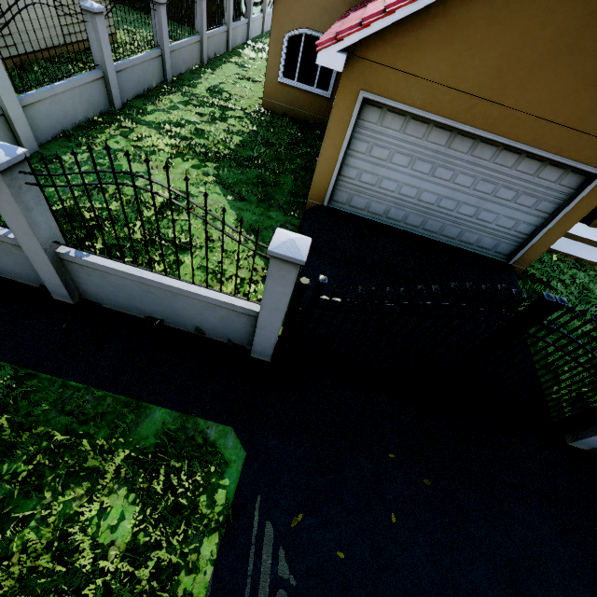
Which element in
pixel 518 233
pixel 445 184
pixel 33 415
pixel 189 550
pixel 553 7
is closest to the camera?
pixel 189 550

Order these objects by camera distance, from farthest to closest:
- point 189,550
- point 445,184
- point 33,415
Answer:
point 445,184
point 33,415
point 189,550

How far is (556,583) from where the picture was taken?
401 centimetres

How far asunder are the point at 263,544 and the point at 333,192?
6.94 metres

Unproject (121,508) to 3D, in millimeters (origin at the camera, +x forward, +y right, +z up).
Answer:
(3535, -2093, -2491)

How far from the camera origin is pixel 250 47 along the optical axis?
17266 mm

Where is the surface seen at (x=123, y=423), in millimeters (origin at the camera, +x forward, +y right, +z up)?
(4012, -2351, -1686)

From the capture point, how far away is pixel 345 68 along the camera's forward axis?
5.54 metres

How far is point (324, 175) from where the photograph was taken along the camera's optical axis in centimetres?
709

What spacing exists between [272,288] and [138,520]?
3145mm

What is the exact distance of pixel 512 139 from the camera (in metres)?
5.83

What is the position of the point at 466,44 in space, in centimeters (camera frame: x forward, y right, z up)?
(498, 281, 424)

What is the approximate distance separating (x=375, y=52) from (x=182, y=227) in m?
4.98

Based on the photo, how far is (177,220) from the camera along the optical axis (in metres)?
6.69

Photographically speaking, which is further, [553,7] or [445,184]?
[445,184]

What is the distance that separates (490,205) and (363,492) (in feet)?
21.8

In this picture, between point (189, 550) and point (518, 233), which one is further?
point (518, 233)

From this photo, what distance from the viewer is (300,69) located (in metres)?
10.6

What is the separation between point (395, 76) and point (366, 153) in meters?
1.47

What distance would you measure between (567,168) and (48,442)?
10.0 meters

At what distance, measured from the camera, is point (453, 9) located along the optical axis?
4727mm

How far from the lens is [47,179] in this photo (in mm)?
6562

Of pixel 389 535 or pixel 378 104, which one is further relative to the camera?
pixel 378 104
